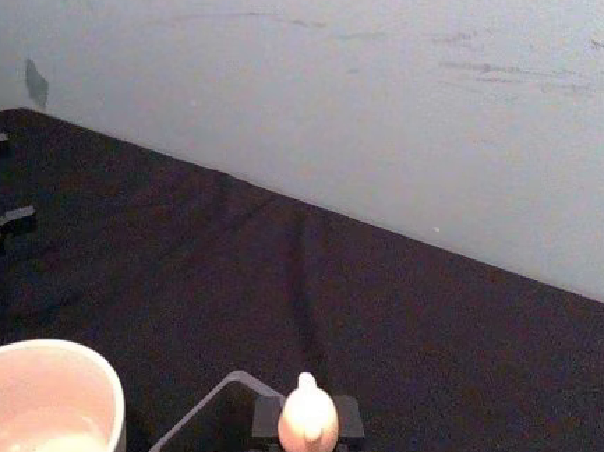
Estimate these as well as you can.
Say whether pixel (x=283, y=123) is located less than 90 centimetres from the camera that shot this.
Yes
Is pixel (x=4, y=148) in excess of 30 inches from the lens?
No
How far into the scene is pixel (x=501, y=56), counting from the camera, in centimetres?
It's 37.9 centimetres away.
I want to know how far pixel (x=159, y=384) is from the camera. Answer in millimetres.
Around 378 millimetres.
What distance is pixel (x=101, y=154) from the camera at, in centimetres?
67.5 centimetres.
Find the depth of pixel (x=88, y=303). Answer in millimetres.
It's roughly 452 millimetres from the lens.
